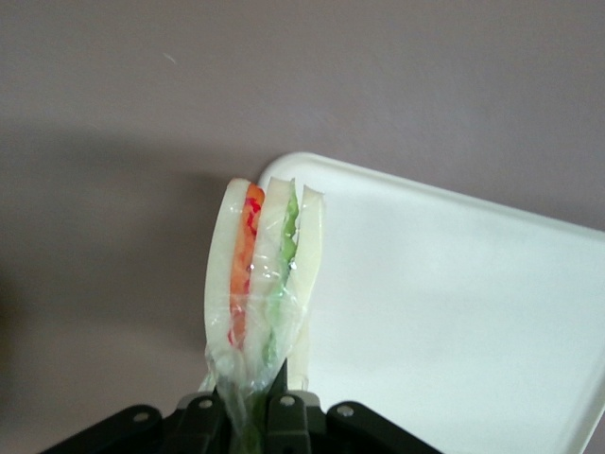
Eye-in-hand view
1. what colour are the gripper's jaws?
black
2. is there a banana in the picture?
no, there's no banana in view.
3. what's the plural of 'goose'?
the plural of 'goose' is 'geese'.
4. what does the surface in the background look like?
a plain greyish-brown surface
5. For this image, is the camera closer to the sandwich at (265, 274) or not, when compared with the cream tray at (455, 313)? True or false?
True.
